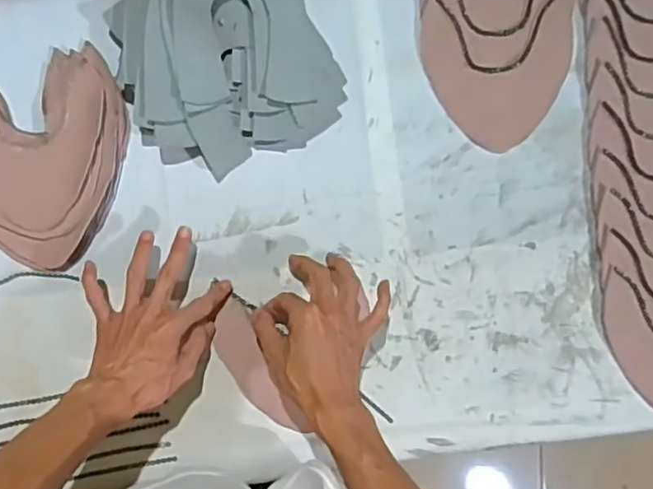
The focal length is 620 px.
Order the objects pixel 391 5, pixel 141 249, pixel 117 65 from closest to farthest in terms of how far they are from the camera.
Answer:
pixel 141 249
pixel 117 65
pixel 391 5

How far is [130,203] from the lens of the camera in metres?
0.633

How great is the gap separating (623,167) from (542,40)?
0.163 meters

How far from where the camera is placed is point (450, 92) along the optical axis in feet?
2.322

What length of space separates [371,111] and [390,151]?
0.047 m

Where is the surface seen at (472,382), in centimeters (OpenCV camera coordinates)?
(14.9, 14.7, 66.4)

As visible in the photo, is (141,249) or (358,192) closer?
(141,249)

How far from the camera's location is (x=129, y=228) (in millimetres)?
628

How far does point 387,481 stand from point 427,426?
0.193 meters

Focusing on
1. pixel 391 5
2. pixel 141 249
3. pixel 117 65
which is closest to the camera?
pixel 141 249

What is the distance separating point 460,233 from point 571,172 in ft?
0.459

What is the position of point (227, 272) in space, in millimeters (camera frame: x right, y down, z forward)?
(-107, 30, 641)

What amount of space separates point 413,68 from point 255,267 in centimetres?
27.6

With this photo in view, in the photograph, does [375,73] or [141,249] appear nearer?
[141,249]

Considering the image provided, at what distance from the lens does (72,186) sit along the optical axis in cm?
60.9

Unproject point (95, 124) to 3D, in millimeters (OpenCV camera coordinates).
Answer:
(-237, -121, 615)

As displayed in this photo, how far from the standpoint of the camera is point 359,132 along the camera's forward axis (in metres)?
0.684

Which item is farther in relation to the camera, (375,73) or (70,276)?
(375,73)

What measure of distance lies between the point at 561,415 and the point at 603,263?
0.168 m

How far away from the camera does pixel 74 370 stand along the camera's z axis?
59.0cm

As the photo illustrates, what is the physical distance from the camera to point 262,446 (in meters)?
0.612

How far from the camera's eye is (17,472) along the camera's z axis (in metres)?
0.375

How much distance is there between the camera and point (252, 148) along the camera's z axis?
0.655 m
